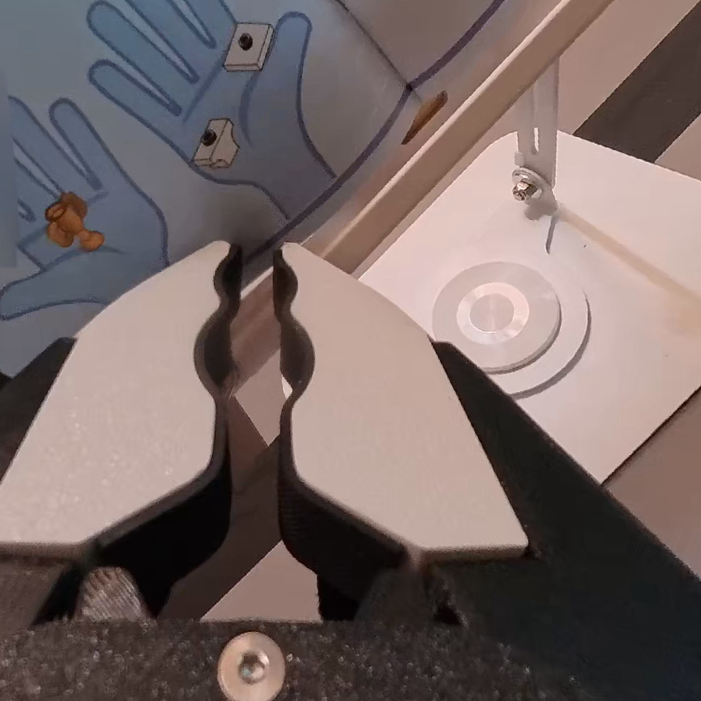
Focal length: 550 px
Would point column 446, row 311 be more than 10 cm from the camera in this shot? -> yes
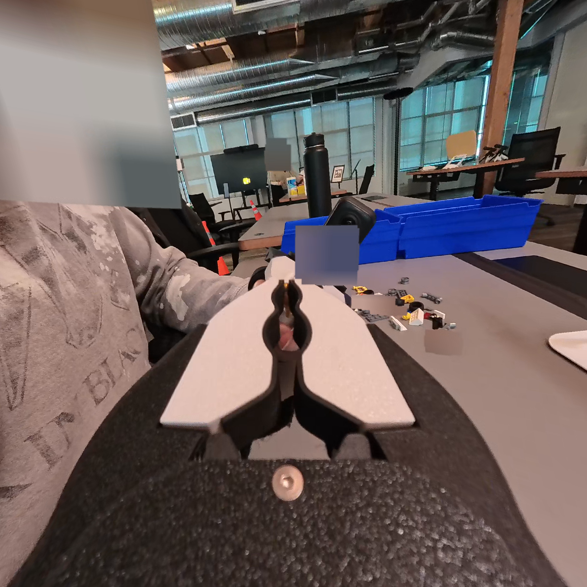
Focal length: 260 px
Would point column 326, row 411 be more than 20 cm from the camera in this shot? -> no
